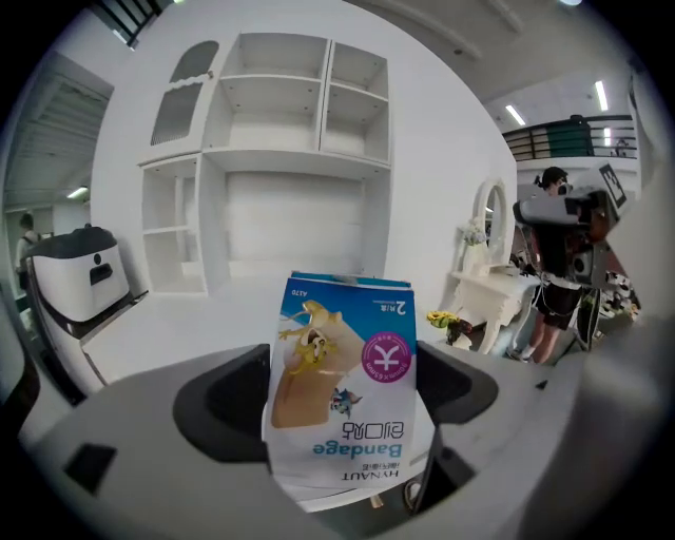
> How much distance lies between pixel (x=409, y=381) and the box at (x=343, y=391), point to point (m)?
0.040 meters
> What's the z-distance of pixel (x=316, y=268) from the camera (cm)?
82.8 centimeters
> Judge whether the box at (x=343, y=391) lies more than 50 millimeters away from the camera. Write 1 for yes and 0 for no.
1
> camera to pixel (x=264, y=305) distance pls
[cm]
48.0 centimeters
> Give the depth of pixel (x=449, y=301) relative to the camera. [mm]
1181 millimeters
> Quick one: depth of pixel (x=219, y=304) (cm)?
44.7 centimeters
